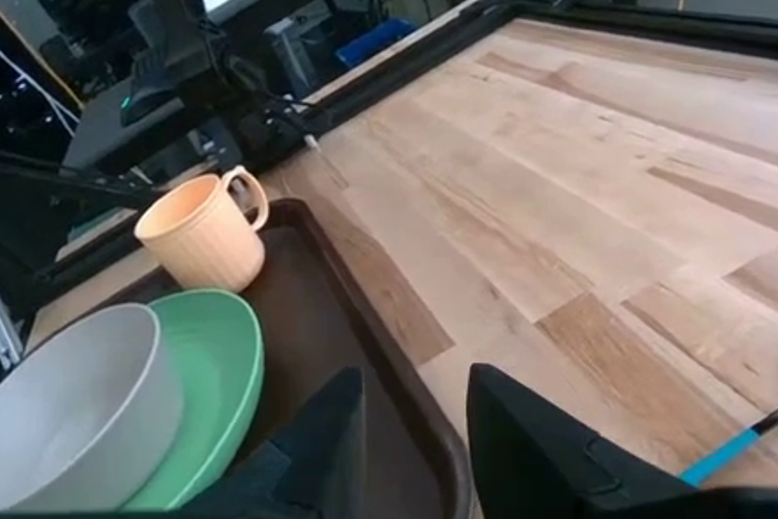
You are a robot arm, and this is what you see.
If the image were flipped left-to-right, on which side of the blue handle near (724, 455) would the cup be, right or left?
Right.
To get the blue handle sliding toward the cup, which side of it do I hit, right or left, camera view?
Right.
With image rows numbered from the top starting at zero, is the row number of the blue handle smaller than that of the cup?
No.
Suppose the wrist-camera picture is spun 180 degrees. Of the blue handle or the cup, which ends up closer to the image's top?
The blue handle.
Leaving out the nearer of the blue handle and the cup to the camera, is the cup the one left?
Yes.
